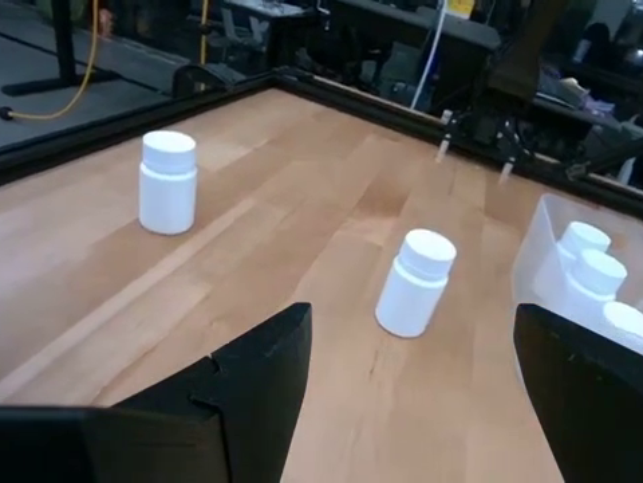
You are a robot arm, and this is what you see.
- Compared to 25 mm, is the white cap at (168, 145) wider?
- Yes
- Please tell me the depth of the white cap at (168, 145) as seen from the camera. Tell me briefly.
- Somewhere near 312 mm.
